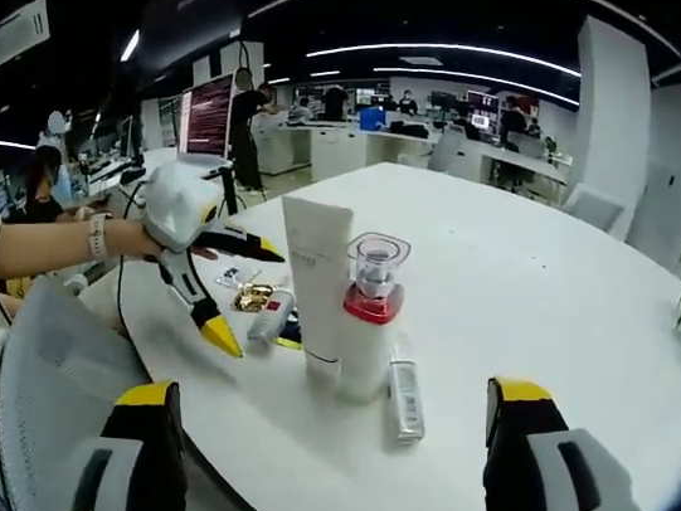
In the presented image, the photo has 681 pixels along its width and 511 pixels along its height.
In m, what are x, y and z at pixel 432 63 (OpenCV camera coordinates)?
(1.854, -3.858, 4.079)

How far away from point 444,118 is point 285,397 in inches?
211.69

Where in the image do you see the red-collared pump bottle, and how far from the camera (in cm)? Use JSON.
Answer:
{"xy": [371, 317], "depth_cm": 17.5}

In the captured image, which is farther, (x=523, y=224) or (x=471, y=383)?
(x=523, y=224)

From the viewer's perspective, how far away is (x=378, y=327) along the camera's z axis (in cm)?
17.8

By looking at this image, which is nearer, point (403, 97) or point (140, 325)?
point (140, 325)

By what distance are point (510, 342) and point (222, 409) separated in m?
0.36

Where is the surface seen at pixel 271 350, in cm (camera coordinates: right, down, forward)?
(-8.1, 11.2, 29.3)

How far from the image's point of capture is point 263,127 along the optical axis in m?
3.26

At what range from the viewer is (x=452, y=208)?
2.263 ft

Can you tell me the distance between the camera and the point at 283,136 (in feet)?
11.12

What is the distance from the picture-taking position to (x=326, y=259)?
0.19 m

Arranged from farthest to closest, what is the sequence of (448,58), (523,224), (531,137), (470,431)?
(448,58) > (531,137) > (523,224) > (470,431)

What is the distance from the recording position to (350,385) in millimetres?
227

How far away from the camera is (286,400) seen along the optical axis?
0.774 feet

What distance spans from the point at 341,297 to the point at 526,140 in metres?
3.73

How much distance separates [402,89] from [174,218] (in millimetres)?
5701

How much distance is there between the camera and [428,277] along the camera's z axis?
0.42m

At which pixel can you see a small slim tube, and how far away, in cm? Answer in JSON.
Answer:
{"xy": [407, 398], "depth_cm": 21.0}
